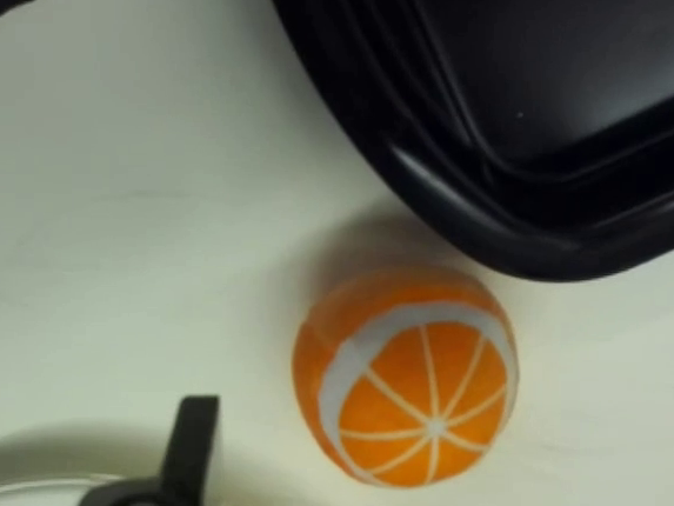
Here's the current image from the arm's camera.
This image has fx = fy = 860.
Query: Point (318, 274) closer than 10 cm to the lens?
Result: no
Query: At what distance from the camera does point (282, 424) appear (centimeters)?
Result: ~24.7 cm
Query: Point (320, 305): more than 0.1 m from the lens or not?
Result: yes
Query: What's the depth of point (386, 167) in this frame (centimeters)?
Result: ~19.3 cm
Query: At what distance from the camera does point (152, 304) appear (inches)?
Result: ~9.2 in
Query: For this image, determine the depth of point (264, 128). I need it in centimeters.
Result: ~21.9 cm
